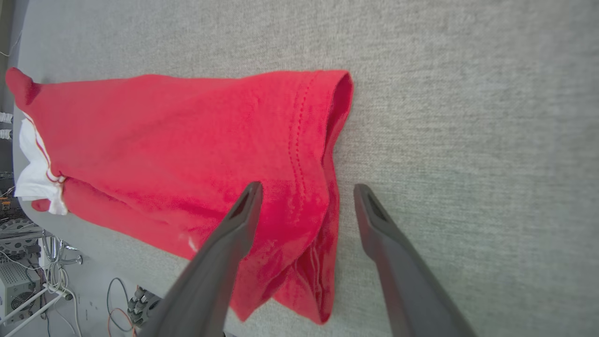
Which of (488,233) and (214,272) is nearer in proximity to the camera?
(214,272)

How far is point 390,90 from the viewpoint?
102 millimetres

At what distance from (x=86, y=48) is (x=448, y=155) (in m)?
0.33

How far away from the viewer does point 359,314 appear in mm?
120

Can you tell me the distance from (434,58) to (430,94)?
15mm

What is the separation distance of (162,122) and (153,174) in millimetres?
39

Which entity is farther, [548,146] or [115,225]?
[115,225]

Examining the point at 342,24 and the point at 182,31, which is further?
the point at 182,31

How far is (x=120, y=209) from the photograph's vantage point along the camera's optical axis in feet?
0.63

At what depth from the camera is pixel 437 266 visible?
3.91 inches

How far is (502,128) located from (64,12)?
0.43 metres

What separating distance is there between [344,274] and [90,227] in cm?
30.2

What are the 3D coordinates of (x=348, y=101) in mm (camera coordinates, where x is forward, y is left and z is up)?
(106, -24, 31)

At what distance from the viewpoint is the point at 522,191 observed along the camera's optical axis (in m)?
0.08

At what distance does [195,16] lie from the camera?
15.1 cm

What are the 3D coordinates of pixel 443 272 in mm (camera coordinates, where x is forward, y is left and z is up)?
(99, -64, -46)

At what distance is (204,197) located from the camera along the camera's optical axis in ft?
0.47

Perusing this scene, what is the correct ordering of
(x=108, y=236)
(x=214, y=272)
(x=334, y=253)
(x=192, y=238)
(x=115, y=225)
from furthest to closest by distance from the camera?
(x=108, y=236)
(x=115, y=225)
(x=192, y=238)
(x=334, y=253)
(x=214, y=272)

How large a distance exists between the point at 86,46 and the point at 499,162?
0.34 metres

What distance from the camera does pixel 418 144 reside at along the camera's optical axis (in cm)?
9.8

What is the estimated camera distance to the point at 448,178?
0.09 m

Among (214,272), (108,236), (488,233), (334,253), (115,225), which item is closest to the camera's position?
(214,272)

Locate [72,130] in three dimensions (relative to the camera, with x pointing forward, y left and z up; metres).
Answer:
(0.212, 0.215, 0.035)
